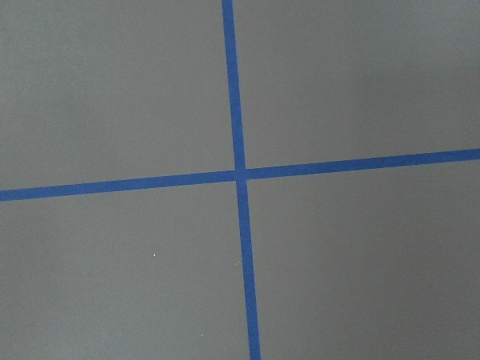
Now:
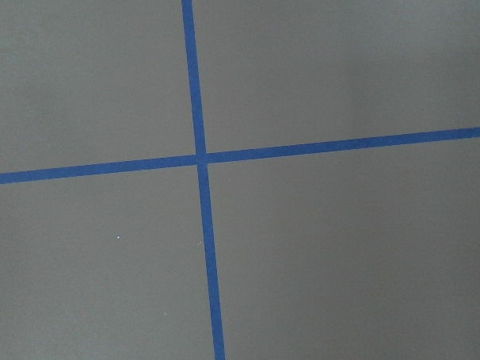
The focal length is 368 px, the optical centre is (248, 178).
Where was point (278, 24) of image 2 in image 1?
[322, 33]
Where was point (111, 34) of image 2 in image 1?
[149, 45]
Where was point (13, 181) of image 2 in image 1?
[49, 196]
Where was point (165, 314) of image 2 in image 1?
[201, 335]
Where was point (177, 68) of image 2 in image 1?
[217, 80]
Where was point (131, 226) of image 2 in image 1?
[167, 243]
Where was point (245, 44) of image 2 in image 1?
[288, 55]
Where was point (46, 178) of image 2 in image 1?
[82, 193]
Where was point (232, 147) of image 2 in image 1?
[273, 163]
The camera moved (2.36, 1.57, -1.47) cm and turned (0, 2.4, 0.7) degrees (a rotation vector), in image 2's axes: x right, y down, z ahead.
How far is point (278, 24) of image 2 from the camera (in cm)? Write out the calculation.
Same point in image 1: (322, 33)
Lens distortion: small
With the camera's turn undone = (322, 33) rotated by (0, -2.4, -0.7) degrees = (304, 33)
Shift in x = 304 - 278 = 26 px
Pixels from centre = 304 - 248 = 56 px
Depth = (focal length × move right - pixels from centre × move ahead) / shift = (368 × 2.36 - 56 × (-1.47)) / 26 = (868.48 - (-82.32)) / 26 = 950.8 / 26 = 36.6 cm
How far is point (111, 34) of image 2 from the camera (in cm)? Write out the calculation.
Same point in image 1: (149, 45)
Lens distortion: small
With the camera's turn undone = (149, 45) rotated by (0, -2.4, -0.7) degrees = (131, 45)
Shift in x = 131 - 111 = 20 px
Pixels from centre = 131 - 248 = -117 px
Depth = (focal length × move right - pixels from centre × move ahead) / shift = (368 × 2.36 - (-117) × (-1.47)) / 20 = (868.48 - 171.99) / 20 = 696.49 / 20 = 34.8 cm
